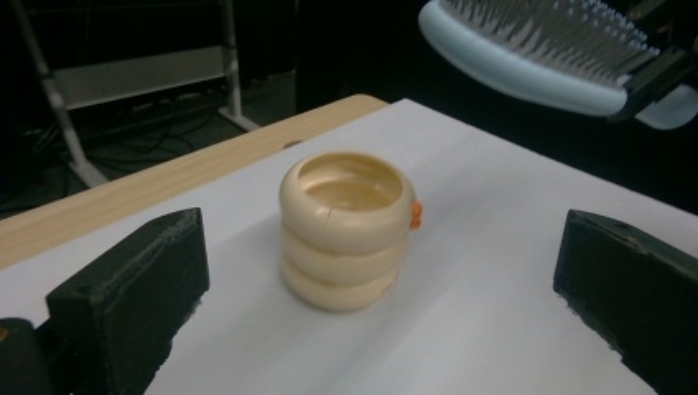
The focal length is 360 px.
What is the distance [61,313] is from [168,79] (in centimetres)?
174.9

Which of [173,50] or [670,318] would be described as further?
[173,50]

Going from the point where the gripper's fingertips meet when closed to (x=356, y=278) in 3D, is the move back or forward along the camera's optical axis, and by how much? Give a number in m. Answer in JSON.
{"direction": "forward", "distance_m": 0.146}

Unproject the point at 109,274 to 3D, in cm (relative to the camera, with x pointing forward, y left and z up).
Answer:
(5.8, 3.9, -1.3)

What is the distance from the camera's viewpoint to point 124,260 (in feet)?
0.20

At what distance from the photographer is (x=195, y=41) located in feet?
5.21

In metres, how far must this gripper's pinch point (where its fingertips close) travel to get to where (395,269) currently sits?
0.19

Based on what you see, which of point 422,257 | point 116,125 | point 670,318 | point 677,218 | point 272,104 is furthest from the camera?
point 272,104

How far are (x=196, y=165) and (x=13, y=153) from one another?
108.8 cm

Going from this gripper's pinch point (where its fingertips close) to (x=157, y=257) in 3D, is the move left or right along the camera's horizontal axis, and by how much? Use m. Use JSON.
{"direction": "left", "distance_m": 0.046}

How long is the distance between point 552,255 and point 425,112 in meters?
0.32

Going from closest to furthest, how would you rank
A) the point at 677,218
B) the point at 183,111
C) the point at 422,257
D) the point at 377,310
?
the point at 377,310 < the point at 422,257 < the point at 677,218 < the point at 183,111

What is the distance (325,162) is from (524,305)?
216 mm

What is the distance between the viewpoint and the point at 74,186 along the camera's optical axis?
4.445 ft

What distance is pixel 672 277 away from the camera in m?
0.06

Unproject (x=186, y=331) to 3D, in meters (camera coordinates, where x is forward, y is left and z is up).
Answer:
(0.261, 0.119, -0.098)

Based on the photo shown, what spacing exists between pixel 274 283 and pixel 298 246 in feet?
0.21

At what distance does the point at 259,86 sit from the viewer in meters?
2.27

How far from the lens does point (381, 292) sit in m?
0.29

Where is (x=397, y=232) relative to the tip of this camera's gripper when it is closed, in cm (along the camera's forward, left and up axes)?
(13.3, -2.4, -1.7)

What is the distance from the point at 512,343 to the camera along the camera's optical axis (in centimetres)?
28.5

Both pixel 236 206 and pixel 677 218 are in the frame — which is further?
pixel 677 218

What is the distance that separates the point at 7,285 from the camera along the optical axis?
0.27 meters

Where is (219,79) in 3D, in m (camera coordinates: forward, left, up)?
(2.073, 0.754, 0.687)

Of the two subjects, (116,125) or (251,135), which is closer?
(251,135)

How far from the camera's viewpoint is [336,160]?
295mm

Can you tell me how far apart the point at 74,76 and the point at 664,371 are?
5.530ft
